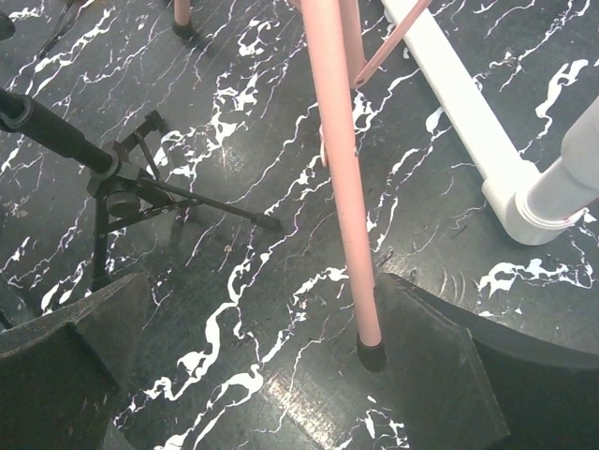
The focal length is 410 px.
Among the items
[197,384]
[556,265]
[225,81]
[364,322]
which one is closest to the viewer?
[364,322]

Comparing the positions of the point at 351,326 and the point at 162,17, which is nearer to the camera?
the point at 351,326

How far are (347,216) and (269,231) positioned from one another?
0.136m

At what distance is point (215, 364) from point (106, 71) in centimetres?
32.2

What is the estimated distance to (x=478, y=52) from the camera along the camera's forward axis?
32.4cm

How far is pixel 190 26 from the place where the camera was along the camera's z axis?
401 mm

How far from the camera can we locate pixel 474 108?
285 millimetres

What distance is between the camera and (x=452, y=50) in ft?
0.993

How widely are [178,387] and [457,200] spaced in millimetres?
248

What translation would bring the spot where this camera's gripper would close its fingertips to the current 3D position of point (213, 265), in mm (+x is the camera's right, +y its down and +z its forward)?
(-55, 12, 175)

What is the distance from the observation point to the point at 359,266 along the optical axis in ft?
0.699

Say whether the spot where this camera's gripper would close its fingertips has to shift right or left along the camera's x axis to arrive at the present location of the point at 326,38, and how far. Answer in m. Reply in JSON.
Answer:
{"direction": "right", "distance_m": 0.024}

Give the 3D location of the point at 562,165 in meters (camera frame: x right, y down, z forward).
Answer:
(0.114, -0.026, 0.185)

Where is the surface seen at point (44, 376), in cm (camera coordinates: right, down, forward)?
(-5.0, 3.0, 7.5)

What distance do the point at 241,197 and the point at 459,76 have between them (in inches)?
7.22

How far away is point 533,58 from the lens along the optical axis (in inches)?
12.31

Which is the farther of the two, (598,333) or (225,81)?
(225,81)

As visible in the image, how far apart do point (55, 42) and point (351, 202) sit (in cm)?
44.6

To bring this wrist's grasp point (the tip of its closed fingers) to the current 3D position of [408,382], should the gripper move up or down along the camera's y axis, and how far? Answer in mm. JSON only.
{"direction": "down", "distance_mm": 24}

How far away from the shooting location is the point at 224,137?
35.5 cm

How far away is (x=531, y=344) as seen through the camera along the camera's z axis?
8.3 centimetres

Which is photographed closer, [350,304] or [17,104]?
[17,104]

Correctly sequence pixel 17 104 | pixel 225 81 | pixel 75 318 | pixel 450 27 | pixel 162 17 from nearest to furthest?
1. pixel 75 318
2. pixel 17 104
3. pixel 450 27
4. pixel 225 81
5. pixel 162 17

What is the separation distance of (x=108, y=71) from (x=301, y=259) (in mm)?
295

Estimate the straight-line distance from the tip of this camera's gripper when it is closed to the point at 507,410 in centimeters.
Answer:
9.3

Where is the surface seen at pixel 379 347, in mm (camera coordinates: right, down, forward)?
(51, 79, 265)

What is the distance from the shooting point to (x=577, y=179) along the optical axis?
17.4 centimetres
